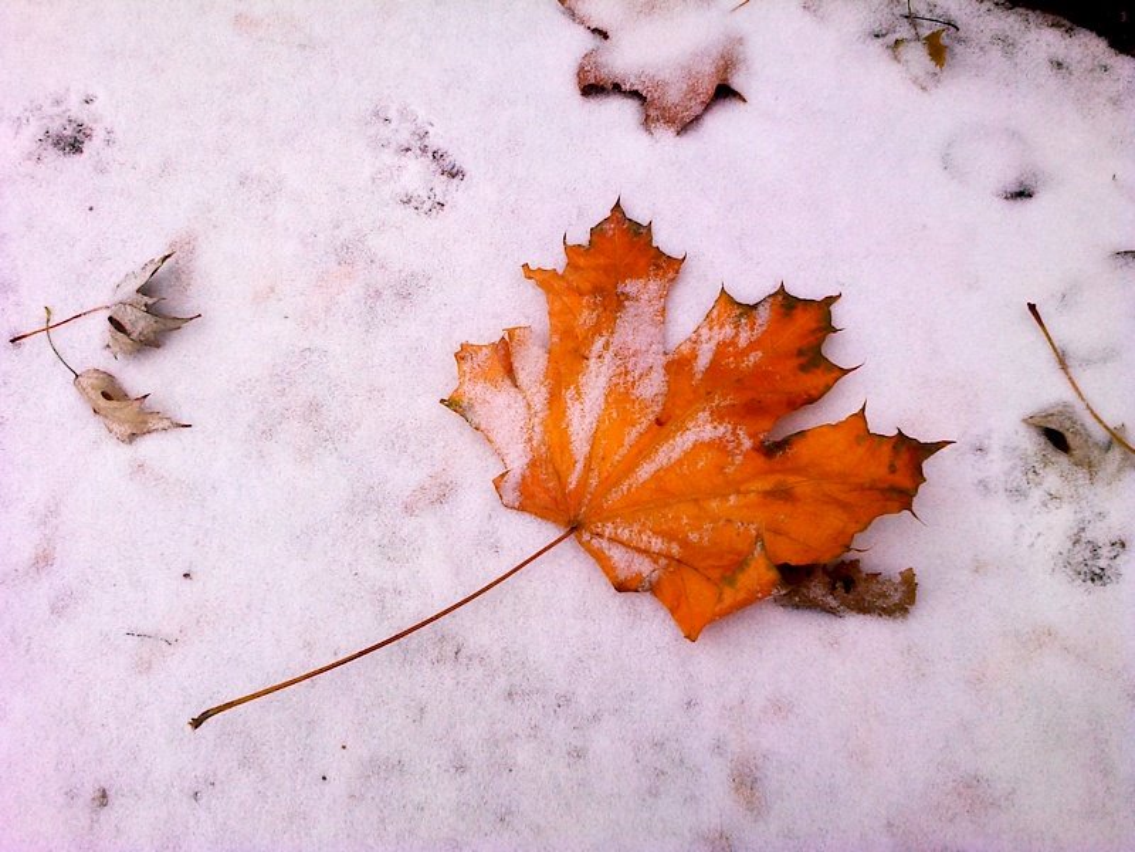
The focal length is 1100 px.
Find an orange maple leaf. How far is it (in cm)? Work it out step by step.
Position in the image: (677, 430)
Edges: (464, 345), (864, 524)
Size in pixels = sqrt((864 - 464)**2 + (524 - 345)**2) = 438 px
Actual size ~ 12.0 cm
Distance from the camera = focal length * actual size / size in pixels = 1100 * 12.0 / 438 = 30.1 cm
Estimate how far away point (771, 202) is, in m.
0.342
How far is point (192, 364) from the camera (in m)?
0.341
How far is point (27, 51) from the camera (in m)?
0.366
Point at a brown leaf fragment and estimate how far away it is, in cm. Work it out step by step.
Position in the image: (846, 590)
Edges: (781, 584), (915, 595)
Size in pixels = sqrt((915 - 781)**2 + (595 - 584)**2) = 134 px
Actual size ~ 3.8 cm
Distance from the camera = focal length * actual size / size in pixels = 1100 * 3.8 / 134 = 31.2 cm
